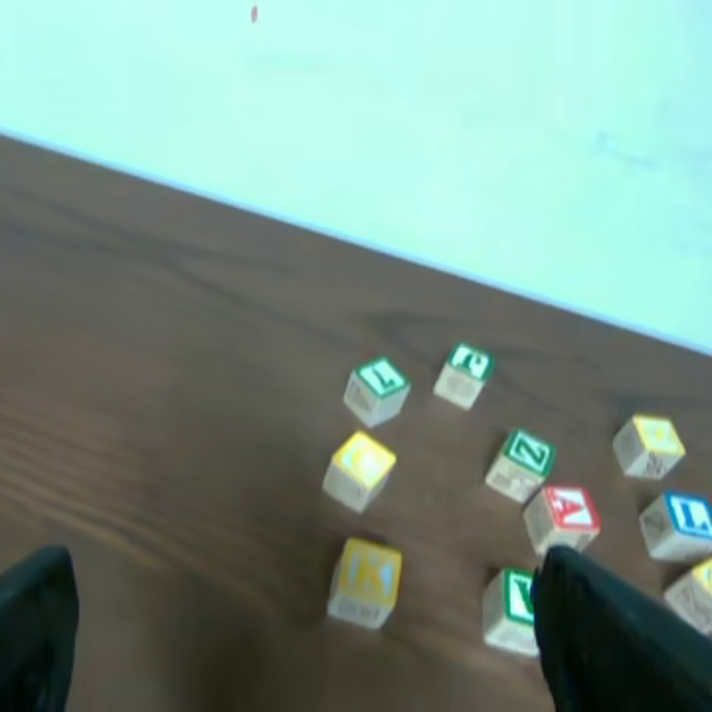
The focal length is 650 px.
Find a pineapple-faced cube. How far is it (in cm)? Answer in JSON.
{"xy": [519, 473], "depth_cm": 40.2}
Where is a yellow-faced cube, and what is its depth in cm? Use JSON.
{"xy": [356, 477], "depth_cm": 37.2}
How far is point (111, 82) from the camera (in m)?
0.555
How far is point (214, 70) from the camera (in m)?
0.523
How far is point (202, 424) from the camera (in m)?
0.415
